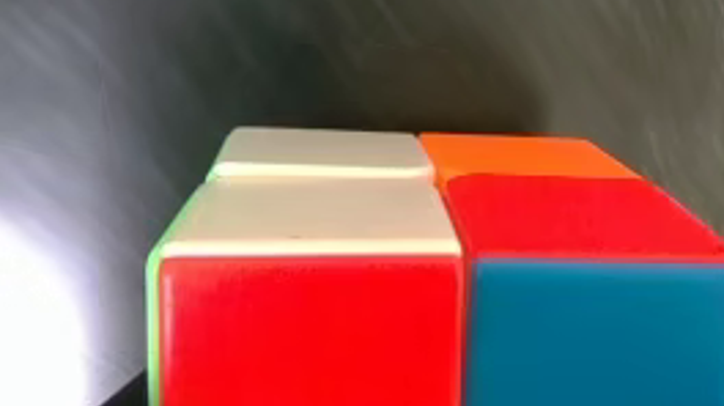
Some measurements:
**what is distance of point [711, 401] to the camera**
0.077 metres

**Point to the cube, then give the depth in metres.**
[451, 347], 0.074 metres

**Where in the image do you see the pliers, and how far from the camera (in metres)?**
can't see any pliers

